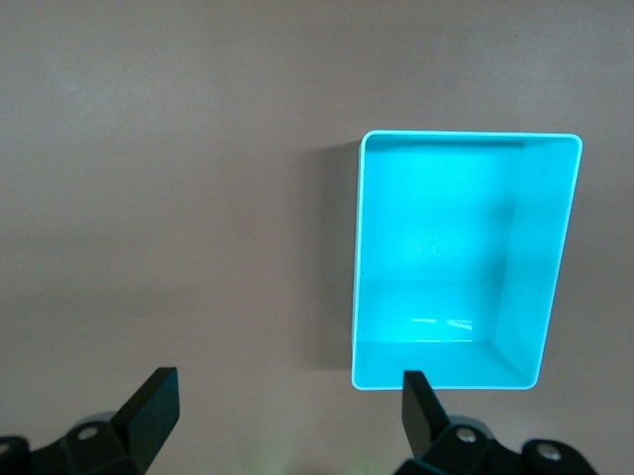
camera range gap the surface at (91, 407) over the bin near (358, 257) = 16.1 cm
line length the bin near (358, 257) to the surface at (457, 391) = 32.2 cm
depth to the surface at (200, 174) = 51.0 cm
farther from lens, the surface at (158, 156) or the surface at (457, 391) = The surface at (457, 391)
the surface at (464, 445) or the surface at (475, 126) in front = The surface at (464, 445)
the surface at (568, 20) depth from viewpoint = 46.4 cm
